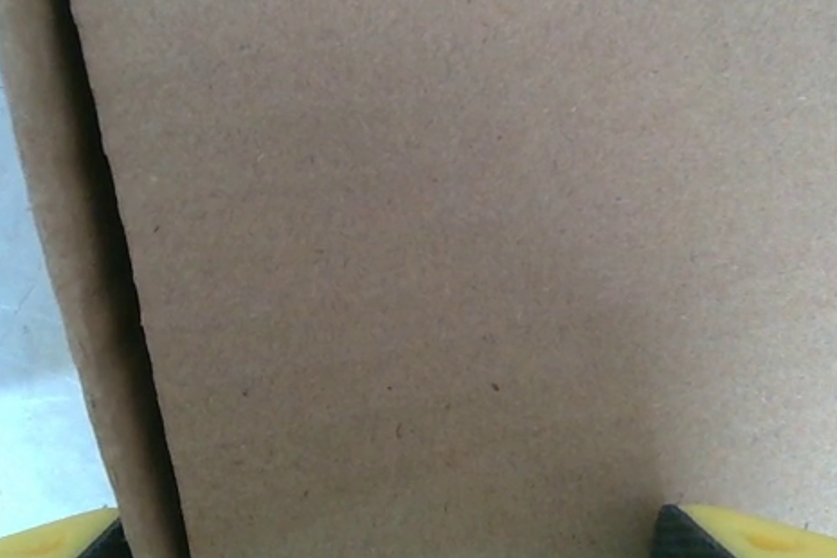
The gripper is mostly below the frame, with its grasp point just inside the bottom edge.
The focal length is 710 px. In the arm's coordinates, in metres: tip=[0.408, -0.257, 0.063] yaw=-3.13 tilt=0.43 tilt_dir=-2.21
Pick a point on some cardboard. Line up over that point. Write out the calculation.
Cardboard: pixel (546, 171)
Going straight down, the gripper lands at: (400, 545)
Gap right in the image ≈ 0.017 m
Gap up in the image ≈ 0.049 m
Image right, in the arm's axes = (cos(yaw), sin(yaw)) = (cos(-3.13), sin(-3.13)) = (-1.000, -0.012)
Image up, in the arm's axes = (-sin(yaw), cos(yaw)) = (0.012, -1.000)
Move = gap right × image right + gap up × image up = 0.017 × (-1.000, -0.012) + 0.049 × (0.012, -1.000) = (-0.016, -0.049) m
Target = tip + move = (0.408, -0.257) + (-0.016, -0.049) = (0.392, -0.306) m
Length of the move = √((-0.016)² + (-0.049)²) = 0.052 m
Already lined up (within 0.02 m)? 0.052 ≥ 0.02, so no
